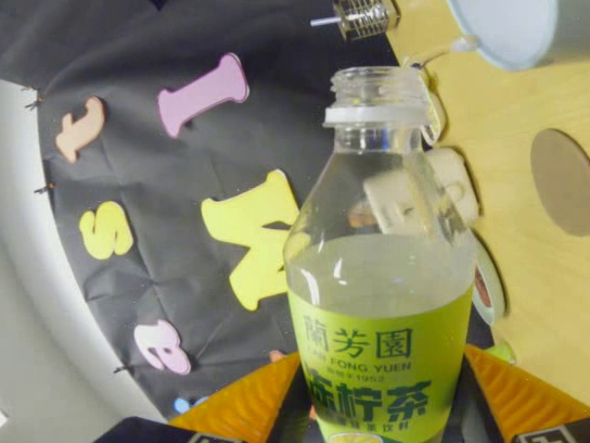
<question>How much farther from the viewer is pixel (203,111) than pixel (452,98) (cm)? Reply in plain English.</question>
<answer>Roughly 41.0 cm.</answer>
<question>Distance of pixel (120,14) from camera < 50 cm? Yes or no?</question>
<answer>no</answer>
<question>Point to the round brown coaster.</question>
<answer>(566,181)</answer>
